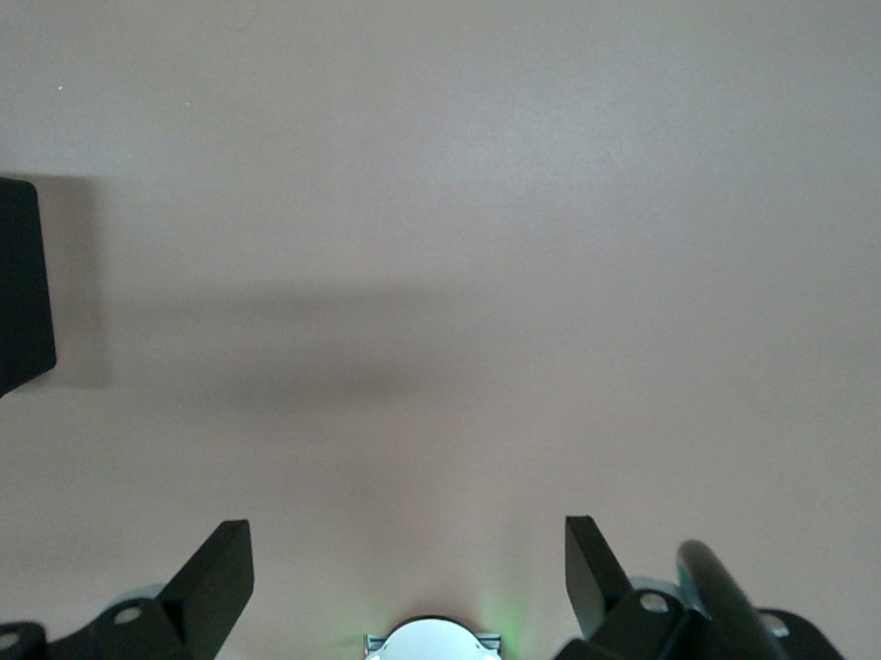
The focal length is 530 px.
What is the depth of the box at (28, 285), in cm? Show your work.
Actual size: about 22.2 cm
Edge pixels: (28, 182), (28, 381)
Apparent size = 381 - 182 = 199 px
Distance from the camera = focal length * actual size / apparent size = 530 * 22.2 / 199 = 59.1 cm
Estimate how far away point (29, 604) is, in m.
0.73
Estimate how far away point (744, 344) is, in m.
0.62
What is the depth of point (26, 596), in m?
0.73
